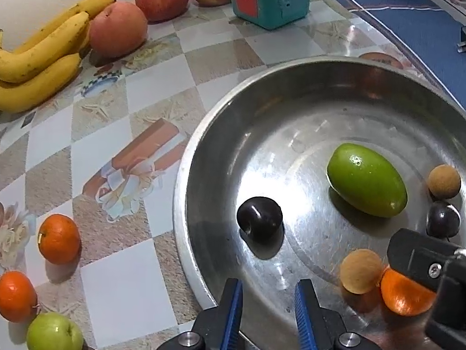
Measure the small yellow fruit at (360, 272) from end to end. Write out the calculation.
Physical size ≈ 2.7 cm
Endpoints: (353, 293), (368, 249)
Size in the image = sqrt((368 - 353)^2 + (293 - 249)^2) = 46 px
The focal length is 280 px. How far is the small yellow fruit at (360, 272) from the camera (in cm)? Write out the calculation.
Distance from the camera = focal length * physical size / size in the image = 280 * 2.7 / 46 = 16.4 cm
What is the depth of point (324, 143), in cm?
20.1
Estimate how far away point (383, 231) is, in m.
0.175
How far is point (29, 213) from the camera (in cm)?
19.1
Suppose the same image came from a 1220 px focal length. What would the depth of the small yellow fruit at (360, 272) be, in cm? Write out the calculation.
Distance from the camera = focal length * physical size / size in the image = 1220 * 2.7 / 46 = 71.6 cm
